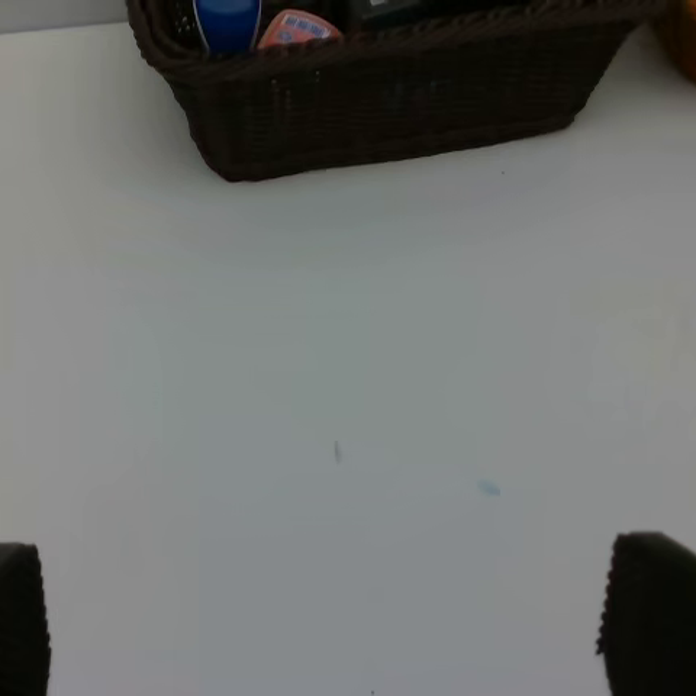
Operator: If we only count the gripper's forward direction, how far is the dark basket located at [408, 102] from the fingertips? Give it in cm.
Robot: 37.9 cm
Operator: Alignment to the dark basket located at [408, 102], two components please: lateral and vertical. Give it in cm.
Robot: right 5.6 cm, up 1.5 cm
